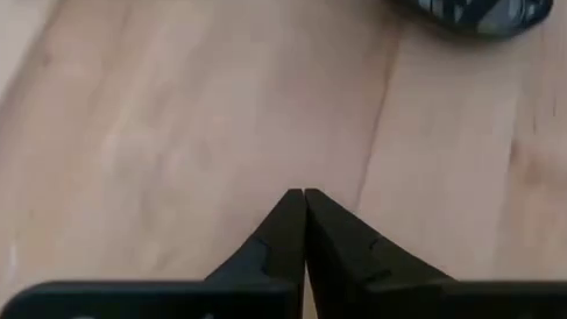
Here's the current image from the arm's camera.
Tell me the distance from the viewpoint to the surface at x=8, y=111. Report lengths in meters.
0.138 meters
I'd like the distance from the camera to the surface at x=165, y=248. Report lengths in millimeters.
126 millimeters
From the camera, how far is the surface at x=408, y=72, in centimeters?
14.3 centimeters
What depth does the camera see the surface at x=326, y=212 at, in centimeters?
8.6 centimeters
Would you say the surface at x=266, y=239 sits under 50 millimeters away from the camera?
no
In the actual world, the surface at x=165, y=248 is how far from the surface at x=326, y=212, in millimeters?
66 millimeters
